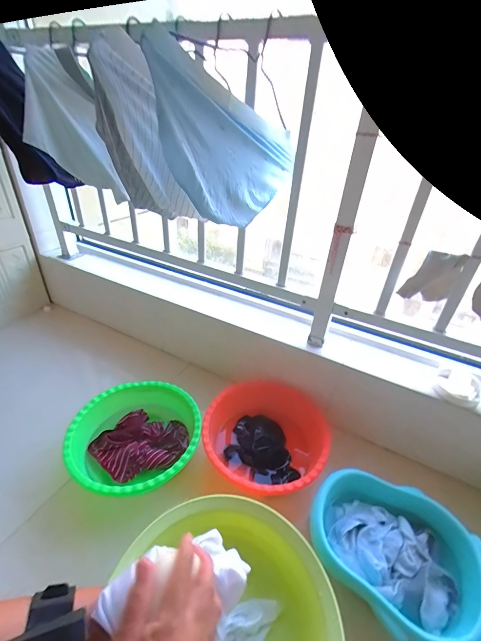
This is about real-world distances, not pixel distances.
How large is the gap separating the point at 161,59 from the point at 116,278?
0.816 meters

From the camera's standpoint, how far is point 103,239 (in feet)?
3.416

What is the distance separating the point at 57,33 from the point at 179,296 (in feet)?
2.498

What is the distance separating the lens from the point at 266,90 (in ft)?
2.067

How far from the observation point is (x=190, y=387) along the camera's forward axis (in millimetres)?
1024

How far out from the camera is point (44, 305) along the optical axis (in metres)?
1.319

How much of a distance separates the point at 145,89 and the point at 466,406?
90.6 centimetres

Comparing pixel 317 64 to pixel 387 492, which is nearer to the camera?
pixel 317 64

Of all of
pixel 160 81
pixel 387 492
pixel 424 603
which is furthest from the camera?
pixel 387 492

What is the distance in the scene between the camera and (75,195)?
1005 mm

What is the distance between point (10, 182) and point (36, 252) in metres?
0.262

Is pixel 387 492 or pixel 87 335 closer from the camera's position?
pixel 387 492

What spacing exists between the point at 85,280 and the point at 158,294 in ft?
1.035

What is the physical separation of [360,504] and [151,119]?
88.1 cm

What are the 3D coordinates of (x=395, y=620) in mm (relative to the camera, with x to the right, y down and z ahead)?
(243, 469, 481)

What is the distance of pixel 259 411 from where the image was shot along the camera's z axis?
2.862ft

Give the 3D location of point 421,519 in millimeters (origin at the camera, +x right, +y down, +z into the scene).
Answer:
(370, 407, 630)

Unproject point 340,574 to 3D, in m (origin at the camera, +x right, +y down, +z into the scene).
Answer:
(0.178, 0.453, 0.549)

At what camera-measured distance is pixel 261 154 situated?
64.7 cm

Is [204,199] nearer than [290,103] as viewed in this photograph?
Yes

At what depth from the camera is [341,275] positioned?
71.5 cm

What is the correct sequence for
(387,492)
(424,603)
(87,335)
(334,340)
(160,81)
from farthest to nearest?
(87,335), (334,340), (387,492), (424,603), (160,81)

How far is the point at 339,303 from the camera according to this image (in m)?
0.749
